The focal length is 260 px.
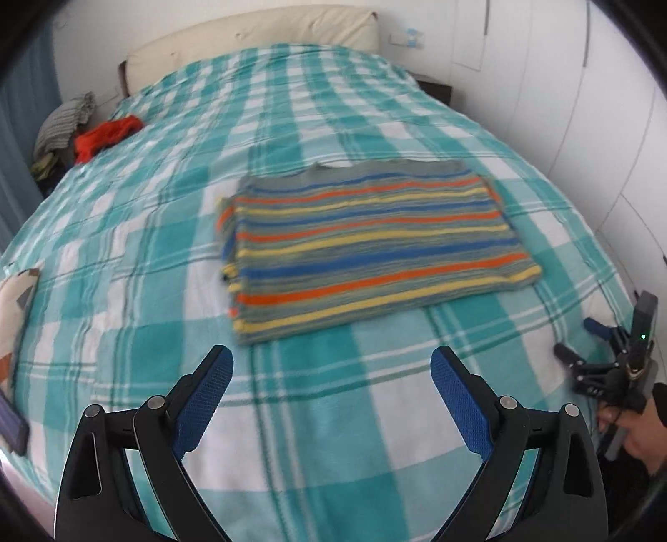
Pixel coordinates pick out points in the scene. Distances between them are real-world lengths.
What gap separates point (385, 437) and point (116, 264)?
403 millimetres

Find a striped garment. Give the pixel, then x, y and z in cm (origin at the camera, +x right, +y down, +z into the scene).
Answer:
(371, 246), at (4.8, -3.3, 28.6)

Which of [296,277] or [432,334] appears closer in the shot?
[432,334]

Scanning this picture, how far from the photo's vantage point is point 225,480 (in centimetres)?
14.6

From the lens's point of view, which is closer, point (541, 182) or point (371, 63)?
point (541, 182)

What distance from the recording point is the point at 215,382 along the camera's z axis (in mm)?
89

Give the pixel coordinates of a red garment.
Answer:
(106, 136)

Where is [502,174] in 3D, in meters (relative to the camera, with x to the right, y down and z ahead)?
(0.334, -0.195, 0.386)

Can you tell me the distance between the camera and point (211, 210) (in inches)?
13.35

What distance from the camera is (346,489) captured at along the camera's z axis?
0.484 ft

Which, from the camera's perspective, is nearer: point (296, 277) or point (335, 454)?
point (335, 454)

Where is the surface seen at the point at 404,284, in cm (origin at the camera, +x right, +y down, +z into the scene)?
(7.7, 0.9, 25.5)

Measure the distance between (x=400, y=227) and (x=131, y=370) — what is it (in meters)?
0.35

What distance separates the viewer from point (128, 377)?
0.632 ft

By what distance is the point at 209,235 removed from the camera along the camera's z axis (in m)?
0.31

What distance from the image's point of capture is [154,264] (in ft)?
0.92

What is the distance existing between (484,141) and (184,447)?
2.283 ft

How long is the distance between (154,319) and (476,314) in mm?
349

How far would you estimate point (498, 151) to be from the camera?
1.446 ft
